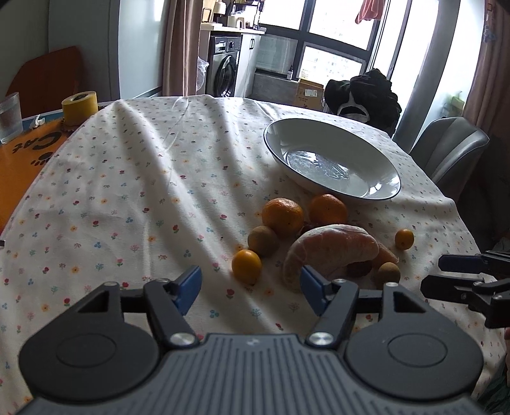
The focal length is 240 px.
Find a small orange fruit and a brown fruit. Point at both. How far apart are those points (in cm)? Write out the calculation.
Small orange fruit: at (282, 215), depth: about 21.3 cm
Brown fruit: at (263, 239), depth: about 20.5 cm
Difference across the image: about 2.8 cm
Depth difference = 21.3 - 20.5 = 0.8 cm
Total distance = sqrt(difference across the image^2 + depth difference^2) = sqrt(2.8^2 + 0.8^2) = 2.9 cm
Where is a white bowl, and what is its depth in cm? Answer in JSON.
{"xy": [321, 156], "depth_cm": 35.9}
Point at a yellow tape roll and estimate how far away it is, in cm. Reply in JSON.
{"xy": [78, 107], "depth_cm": 34.0}
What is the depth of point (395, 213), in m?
0.30
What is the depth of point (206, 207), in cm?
24.7
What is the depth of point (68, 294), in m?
0.15
